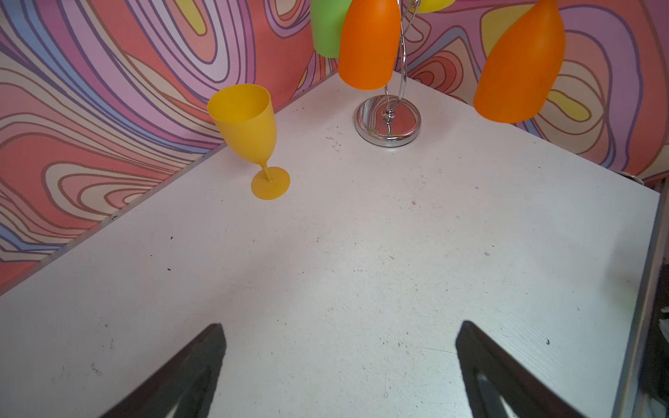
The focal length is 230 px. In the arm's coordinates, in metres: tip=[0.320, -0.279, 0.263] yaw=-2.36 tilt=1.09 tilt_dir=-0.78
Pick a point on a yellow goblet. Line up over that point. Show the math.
Yellow goblet: at (240, 109)
Going straight down, the gripper lands at: (339, 371)
Error right in the image ≈ -0.143 m
Error up in the image ≈ 0.306 m
Image right, in the arm's axes = (cos(yaw), sin(yaw)) = (cos(-2.36), sin(-2.36)) = (-0.710, -0.704)
Image up, in the arm's axes = (-sin(yaw), cos(yaw)) = (0.704, -0.710)
Move = error right × image right + error up × image up = -0.143 × (-0.710, -0.704) + 0.306 × (0.704, -0.710) = (0.317, -0.117) m
Target = tip + move = (0.320, -0.279) + (0.317, -0.117) = (0.637, -0.396) m
Length of the move = √(0.317² + (-0.117)²) = 0.338 m
Lined up already (within 0.02 m)? 0.338 ≥ 0.02, so no
